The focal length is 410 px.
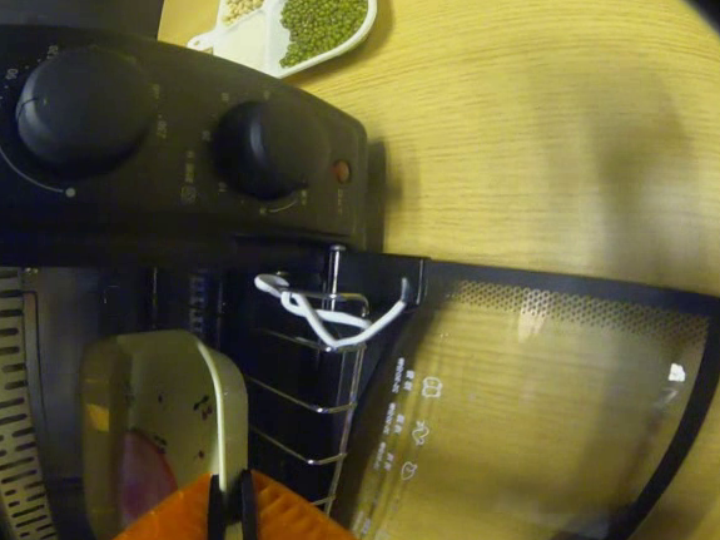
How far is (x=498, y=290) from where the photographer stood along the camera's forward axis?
0.149 m

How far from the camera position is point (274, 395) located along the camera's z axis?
0.489 feet

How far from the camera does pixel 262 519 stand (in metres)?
0.094

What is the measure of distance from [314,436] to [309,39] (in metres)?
0.225

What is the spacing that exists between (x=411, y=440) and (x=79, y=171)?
0.566 feet

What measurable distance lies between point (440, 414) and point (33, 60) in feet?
0.648

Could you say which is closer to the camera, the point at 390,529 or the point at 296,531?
the point at 296,531

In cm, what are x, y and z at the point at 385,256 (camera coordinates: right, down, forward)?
(0.9, -0.5, 14.0)

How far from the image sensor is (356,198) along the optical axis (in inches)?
6.16

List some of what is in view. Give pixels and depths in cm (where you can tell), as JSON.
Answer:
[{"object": "wire rack", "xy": [313, 379]}, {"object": "pale plate", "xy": [155, 404]}, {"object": "black electric oven", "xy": [118, 140], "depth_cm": 7.5}]

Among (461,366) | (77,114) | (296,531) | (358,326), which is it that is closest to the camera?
(77,114)

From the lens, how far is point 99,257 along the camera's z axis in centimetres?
8.5

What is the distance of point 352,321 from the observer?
12.8 cm

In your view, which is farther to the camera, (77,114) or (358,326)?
(358,326)

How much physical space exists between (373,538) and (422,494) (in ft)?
0.166

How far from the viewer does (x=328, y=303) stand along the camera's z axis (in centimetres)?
13.5

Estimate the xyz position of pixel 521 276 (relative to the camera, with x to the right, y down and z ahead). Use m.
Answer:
(0.062, 0.001, 0.144)

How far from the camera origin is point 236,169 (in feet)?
0.353
